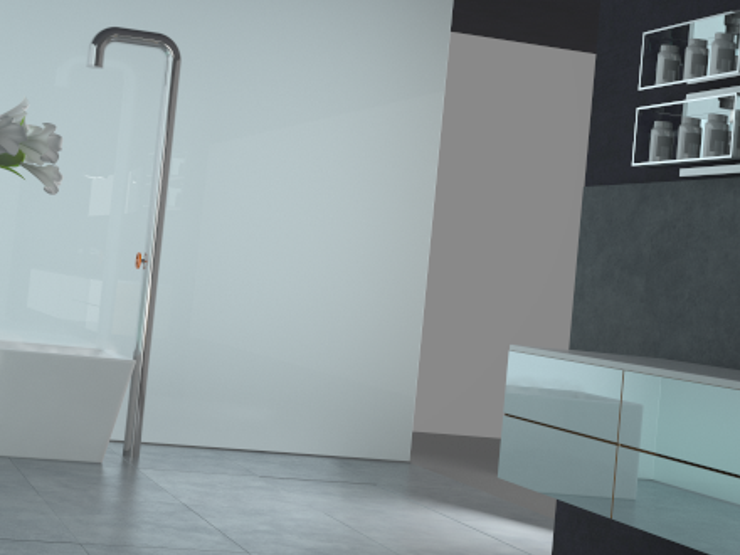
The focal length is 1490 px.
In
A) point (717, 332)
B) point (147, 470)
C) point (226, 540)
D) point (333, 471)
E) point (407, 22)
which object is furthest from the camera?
point (407, 22)

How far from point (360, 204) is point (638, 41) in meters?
4.29

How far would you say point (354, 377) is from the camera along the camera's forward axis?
1112 centimetres

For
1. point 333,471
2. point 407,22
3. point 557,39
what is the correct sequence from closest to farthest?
1. point 333,471
2. point 407,22
3. point 557,39

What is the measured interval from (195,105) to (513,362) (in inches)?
196

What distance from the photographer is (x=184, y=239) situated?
10640mm

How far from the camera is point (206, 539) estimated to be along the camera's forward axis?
280 inches

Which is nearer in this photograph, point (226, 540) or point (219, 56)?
point (226, 540)

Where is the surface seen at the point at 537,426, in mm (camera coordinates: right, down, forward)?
(658, 587, 6061)

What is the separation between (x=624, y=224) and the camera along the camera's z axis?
700 centimetres

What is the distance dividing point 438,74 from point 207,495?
419 cm

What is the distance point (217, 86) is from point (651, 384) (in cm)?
604

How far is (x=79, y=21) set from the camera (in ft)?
33.9

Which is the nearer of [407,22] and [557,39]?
[407,22]

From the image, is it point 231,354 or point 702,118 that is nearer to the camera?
point 702,118

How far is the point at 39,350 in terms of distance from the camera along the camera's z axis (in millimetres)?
9222

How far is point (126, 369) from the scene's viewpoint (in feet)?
30.6

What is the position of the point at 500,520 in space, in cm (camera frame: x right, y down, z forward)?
(74, 140, 886)

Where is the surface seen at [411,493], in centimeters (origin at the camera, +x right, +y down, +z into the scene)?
(25, 136, 958)

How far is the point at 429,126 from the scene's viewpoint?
1129 centimetres

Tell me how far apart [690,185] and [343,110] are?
15.9 ft

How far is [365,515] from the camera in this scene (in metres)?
8.44

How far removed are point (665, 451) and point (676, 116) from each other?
75.4 inches
